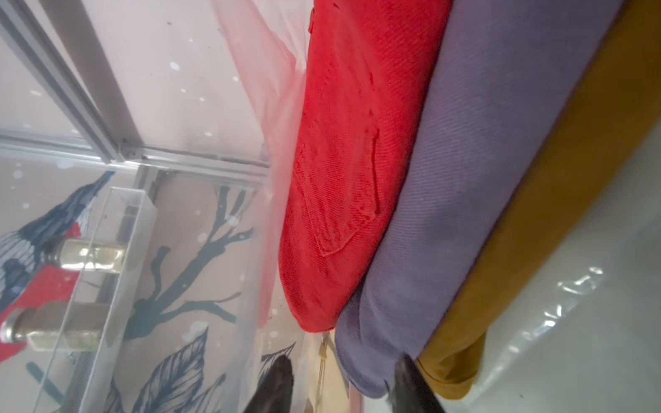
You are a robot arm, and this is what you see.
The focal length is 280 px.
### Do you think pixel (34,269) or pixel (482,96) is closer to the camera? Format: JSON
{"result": "pixel (482,96)"}

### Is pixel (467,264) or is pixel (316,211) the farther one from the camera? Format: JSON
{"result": "pixel (316,211)"}

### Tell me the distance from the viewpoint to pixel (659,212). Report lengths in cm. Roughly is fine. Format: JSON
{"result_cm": 9}

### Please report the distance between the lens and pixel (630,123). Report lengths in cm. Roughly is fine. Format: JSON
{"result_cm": 8}

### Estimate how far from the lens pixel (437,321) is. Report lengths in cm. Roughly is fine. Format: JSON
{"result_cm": 13}

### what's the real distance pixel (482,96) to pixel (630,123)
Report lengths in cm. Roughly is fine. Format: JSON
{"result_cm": 4}

